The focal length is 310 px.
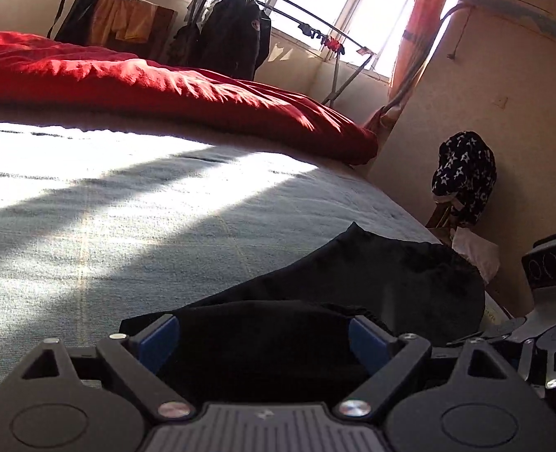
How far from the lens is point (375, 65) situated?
2.244 m

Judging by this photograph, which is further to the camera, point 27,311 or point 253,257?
point 253,257

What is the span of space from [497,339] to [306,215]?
13.84 inches

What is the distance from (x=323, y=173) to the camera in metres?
0.826

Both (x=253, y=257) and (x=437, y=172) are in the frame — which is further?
(x=437, y=172)

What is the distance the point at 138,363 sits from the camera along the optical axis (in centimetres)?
7.5

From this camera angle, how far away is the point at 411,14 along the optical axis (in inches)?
63.64

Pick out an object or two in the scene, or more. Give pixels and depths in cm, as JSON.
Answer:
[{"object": "red quilt", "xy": [144, 84], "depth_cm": 58.3}]

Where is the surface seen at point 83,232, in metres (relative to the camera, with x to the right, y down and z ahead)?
(-0.185, 0.004, 0.252)

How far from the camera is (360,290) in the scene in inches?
14.18

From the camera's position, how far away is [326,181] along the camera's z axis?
0.760m

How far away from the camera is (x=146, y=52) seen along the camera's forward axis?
1470 millimetres

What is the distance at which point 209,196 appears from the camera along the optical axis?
0.423 m

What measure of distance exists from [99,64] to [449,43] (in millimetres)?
2125

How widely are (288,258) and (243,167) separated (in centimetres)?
28.2

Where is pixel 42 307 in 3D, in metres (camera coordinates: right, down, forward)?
(-0.168, 0.056, 0.166)

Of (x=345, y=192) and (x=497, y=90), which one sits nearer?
(x=345, y=192)

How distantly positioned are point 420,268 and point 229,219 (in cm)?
35.3
